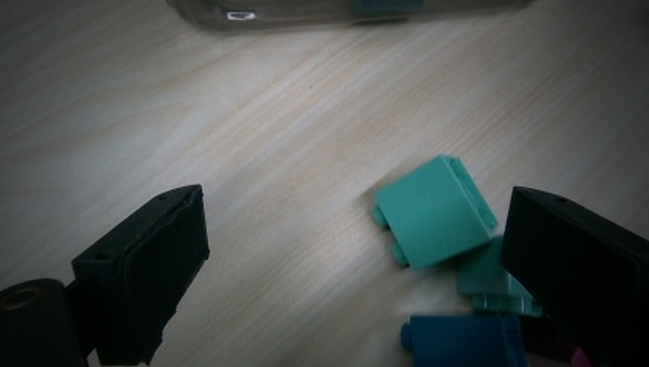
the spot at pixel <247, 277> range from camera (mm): 124
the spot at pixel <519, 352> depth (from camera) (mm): 103
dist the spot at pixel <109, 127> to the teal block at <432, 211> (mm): 131
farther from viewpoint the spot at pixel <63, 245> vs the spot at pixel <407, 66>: spot at pixel <407, 66>
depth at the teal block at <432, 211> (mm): 113
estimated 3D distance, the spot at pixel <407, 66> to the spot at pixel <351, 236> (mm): 87
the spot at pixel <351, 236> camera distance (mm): 132
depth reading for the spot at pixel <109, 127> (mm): 136
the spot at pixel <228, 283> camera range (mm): 122
